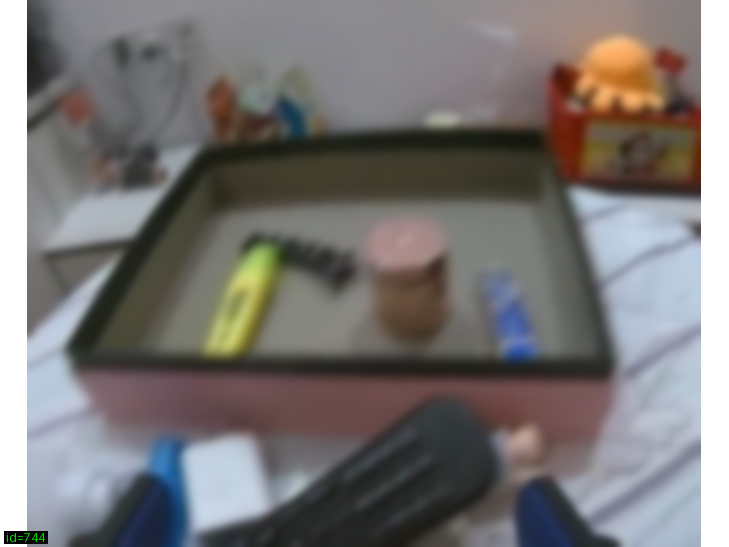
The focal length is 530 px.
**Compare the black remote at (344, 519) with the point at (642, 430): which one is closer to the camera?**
the black remote at (344, 519)

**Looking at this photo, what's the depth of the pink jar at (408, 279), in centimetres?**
about 27.8 cm

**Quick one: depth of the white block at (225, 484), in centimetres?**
about 22.6 cm

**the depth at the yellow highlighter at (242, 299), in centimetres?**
about 32.7 cm

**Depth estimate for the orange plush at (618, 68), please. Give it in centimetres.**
about 90.7 cm

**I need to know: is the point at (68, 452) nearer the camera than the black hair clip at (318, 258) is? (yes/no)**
yes

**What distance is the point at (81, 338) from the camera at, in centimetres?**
about 27.2 cm

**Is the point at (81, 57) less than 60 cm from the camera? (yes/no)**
no

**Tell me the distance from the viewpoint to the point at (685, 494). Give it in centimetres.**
about 20.5 cm

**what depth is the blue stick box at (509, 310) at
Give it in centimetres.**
about 29.3 cm

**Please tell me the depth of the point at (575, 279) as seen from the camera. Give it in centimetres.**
about 28.5 cm

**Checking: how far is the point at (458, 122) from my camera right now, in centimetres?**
about 110.3 cm

